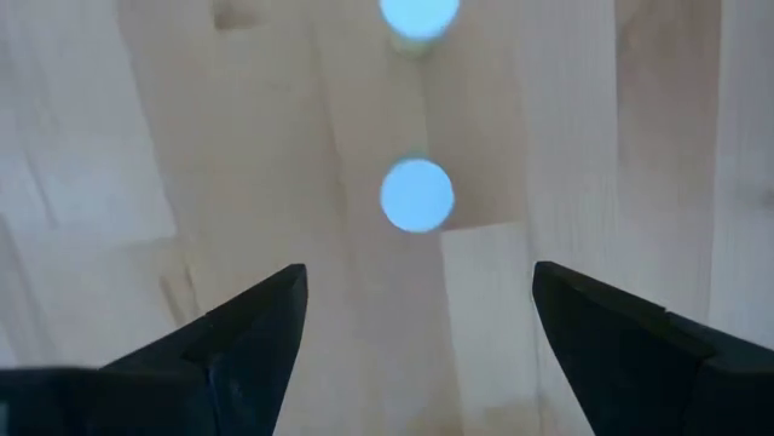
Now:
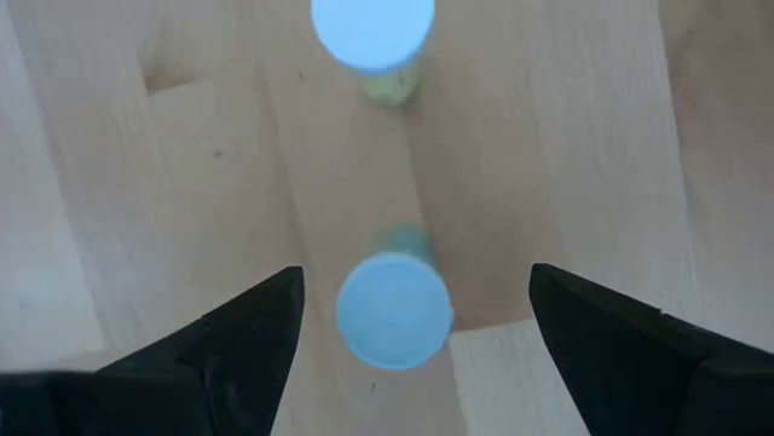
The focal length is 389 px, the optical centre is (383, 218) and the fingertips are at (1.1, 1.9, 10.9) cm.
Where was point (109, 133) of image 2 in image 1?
[184, 64]
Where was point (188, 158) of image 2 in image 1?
[248, 87]
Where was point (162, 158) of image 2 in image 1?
[228, 86]
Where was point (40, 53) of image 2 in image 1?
out of view
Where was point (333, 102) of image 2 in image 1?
[366, 50]
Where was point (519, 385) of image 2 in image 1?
[489, 271]
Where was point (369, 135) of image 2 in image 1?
[392, 80]
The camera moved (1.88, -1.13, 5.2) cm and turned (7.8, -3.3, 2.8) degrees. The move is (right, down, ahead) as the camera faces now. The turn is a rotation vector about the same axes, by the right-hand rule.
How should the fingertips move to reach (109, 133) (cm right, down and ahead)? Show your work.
Match in image 1: (184, 64)
Lens distortion: small
With the camera's turn undone = (184, 64) rotated by (-7.8, 3.3, -2.8) degrees = (213, 134)
Shift in x = 213 − 109 = 104 px
Pixels from centre = 213 − 383 = -170 px
Depth = (focal length × move right − pixels from centre × move ahead) / shift = (389 × 1.88 − (-170) × 5.2) / 104 = (731.32 − (-884)) / 104 = 1615.32 / 104 = 15.5 cm
Right of the camera = (x − centre x) × depth / focal length = (109 − 383) × 15.5 / 389 = -10.9 cm
Down from the camera = (y − centre y) × depth / focal length = (133 − 218) × 15.5 / 389 = -3.4 cm
From the fingertips = (right, down, depth) − fingertips = (-10.9, -3.4, 15.5) − (1.1, 1.9, 10.9) = (-12.0, -5.3, 4.6) cm
Between the fingers? no
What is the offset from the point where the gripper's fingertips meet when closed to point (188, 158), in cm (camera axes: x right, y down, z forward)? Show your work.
Match in image 1: (248, 87)
Lens distortion: small
With the camera's turn undone = (248, 87) rotated by (-7.8, 3.3, -2.8) degrees = (272, 151)
Shift in x = 272 − 188 = 84 px
Pixels from centre = 272 − 383 = -111 px
Depth = (focal length × move right − pixels from centre × move ahead) / shift = (389 × 1.88 − (-111) × 5.2) / 84 = (731.32 − (-577.2)) / 84 = 1308.52 / 84 = 15.6 cm
Right of the camera = (x − centre x) × depth / focal length = (188 − 383) × 15.6 / 389 = -7.8 cm
Down from the camera = (y − centre y) × depth / focal length = (158 − 218) × 15.6 / 389 = -2.4 cm
From the fingertips = (right, down, depth) − fingertips = (-7.8, -2.4, 15.6) − (1.1, 1.9, 10.9) = (-8.9, -4.3, 4.7) cm
Between the fingers? no
